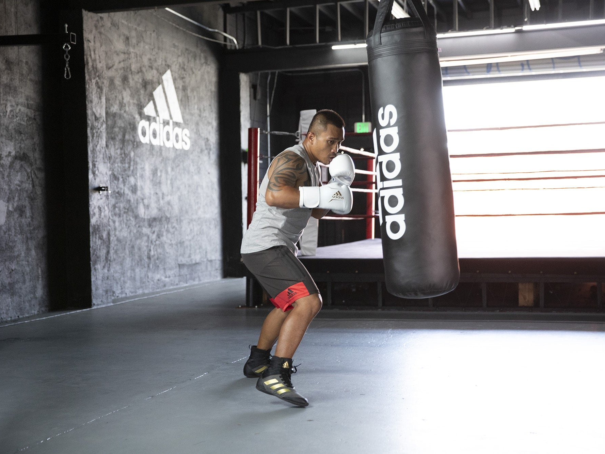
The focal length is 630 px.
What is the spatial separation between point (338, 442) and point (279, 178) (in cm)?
106

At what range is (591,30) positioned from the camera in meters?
6.23

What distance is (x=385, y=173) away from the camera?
2483 millimetres

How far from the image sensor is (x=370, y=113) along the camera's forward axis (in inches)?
376

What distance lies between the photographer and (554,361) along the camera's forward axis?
3149 mm

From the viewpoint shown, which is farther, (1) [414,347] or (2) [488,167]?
(2) [488,167]

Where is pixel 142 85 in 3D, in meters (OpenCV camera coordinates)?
(-1.67, -1.47, 6.56)

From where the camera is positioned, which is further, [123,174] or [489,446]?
[123,174]

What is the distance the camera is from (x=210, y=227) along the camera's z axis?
8.03 metres

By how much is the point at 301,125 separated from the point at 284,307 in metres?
6.18

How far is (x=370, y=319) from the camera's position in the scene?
15.0ft

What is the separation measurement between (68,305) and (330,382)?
3.48 meters

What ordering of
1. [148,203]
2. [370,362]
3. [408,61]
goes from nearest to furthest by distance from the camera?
1. [408,61]
2. [370,362]
3. [148,203]

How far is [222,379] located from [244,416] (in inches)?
24.1

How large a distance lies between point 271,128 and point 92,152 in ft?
13.3

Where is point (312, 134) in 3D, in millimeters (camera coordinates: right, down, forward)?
(41, -392, 2666)

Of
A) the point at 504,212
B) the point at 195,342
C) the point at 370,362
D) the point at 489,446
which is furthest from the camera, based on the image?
the point at 504,212

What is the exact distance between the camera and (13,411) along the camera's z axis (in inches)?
96.7

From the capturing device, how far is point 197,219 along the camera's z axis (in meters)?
7.70

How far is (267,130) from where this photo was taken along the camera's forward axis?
9.07 meters

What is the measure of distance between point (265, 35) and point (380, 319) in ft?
19.1

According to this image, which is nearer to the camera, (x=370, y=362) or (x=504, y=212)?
(x=370, y=362)

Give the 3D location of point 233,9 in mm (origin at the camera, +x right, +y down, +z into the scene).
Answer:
(-894, -2826, 8169)
